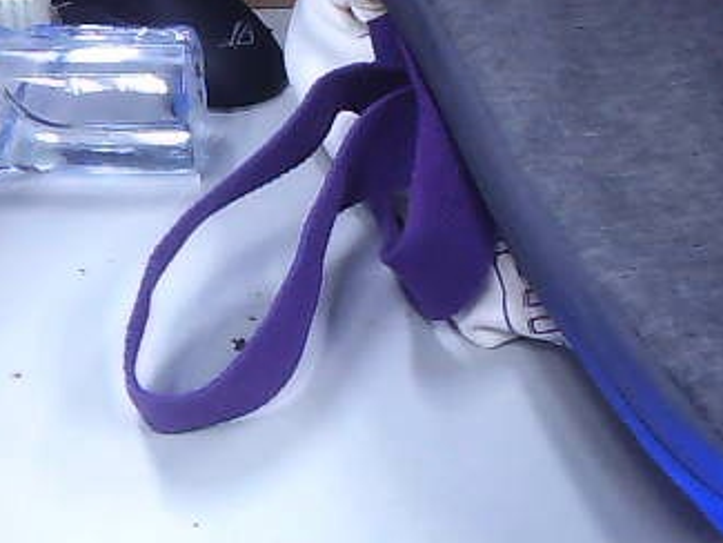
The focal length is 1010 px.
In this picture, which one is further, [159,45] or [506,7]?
[159,45]

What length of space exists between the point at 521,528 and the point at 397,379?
6.7cm

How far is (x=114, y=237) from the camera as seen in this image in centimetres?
37.6

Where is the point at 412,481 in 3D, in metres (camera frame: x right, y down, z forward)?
(0.014, 0.058, 0.278)

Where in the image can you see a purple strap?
(288,268)

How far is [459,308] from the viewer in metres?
0.317

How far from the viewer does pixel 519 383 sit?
0.312 metres

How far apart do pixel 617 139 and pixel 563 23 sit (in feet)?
0.195

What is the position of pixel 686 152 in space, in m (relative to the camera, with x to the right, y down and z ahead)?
(0.090, -0.033, 0.282)

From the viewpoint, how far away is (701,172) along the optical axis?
276 mm

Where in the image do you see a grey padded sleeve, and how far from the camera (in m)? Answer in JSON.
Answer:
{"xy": [686, 159], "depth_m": 0.280}

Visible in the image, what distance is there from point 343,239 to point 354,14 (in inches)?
3.61

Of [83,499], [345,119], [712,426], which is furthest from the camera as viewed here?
[345,119]

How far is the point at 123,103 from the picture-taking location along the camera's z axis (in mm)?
385

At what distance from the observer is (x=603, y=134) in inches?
11.31

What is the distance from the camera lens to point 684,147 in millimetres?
283

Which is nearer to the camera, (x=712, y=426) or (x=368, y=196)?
(x=712, y=426)

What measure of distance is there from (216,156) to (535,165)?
184 mm

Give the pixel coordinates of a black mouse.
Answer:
[187, 14]

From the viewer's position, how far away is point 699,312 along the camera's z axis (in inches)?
9.24
